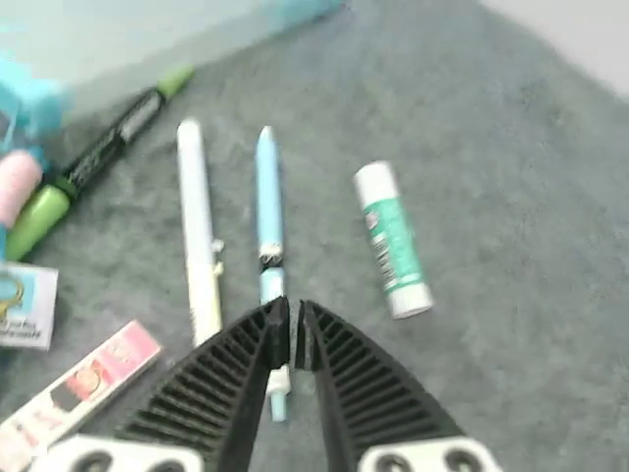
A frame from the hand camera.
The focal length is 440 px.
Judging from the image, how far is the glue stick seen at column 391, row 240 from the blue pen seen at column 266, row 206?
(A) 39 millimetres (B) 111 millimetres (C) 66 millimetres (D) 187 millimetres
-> (C)
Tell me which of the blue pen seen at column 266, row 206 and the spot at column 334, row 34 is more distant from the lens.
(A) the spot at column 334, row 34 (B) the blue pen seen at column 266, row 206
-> (A)
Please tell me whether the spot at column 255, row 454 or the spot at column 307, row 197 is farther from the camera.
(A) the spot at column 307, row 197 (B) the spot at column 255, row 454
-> (A)
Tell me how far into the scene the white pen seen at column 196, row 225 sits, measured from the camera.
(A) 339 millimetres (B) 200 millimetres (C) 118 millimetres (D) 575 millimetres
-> (B)
